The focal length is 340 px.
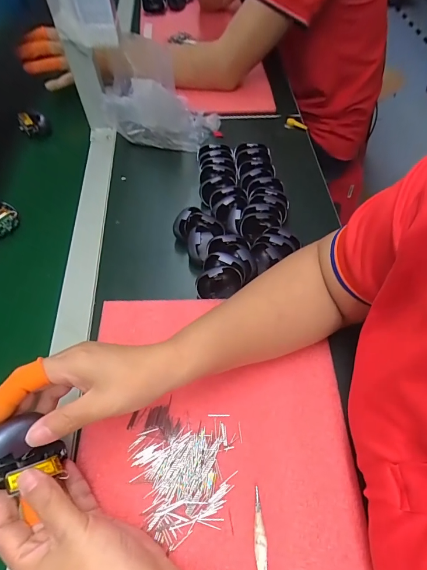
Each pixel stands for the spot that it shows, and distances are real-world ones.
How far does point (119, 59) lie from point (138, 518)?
70.4cm

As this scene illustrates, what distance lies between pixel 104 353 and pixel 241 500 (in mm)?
178

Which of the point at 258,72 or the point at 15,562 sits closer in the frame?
the point at 15,562

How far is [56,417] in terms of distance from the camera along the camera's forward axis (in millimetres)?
250

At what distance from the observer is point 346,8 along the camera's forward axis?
0.73 meters

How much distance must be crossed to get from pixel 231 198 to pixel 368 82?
0.59 m

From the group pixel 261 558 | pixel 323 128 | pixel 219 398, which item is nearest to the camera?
pixel 261 558

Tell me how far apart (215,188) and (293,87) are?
1.482ft

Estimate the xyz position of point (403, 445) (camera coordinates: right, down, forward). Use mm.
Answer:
(128, 108, 205)

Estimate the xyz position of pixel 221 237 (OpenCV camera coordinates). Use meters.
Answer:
(0.012, -0.058, 0.468)

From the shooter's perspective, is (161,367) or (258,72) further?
(258,72)

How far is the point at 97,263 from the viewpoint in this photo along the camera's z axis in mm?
492

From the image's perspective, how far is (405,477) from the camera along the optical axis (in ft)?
0.65

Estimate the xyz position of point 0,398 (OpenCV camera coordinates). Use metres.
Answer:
(-0.154, 0.085, 0.250)

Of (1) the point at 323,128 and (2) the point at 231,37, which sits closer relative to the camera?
(2) the point at 231,37

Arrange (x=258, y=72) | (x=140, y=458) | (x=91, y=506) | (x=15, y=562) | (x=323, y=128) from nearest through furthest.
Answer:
1. (x=15, y=562)
2. (x=91, y=506)
3. (x=140, y=458)
4. (x=258, y=72)
5. (x=323, y=128)

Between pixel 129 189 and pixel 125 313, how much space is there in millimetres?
243

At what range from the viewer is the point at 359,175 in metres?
1.06

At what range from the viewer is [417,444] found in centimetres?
19.7

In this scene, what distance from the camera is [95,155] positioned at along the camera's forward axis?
0.64 metres

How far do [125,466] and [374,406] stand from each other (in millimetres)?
228

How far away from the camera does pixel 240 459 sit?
299mm

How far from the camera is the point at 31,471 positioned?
0.790 ft
